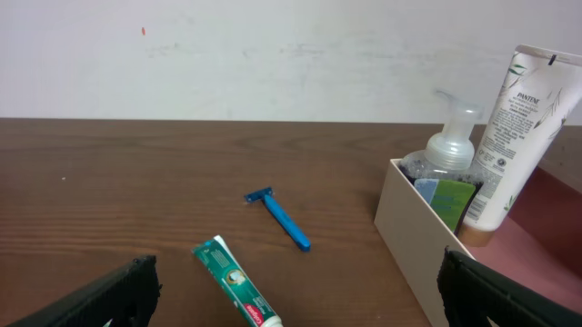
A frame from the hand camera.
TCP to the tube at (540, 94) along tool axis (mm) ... 185
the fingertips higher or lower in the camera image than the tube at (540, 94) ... lower
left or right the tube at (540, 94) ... right
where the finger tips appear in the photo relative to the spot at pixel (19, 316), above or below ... above
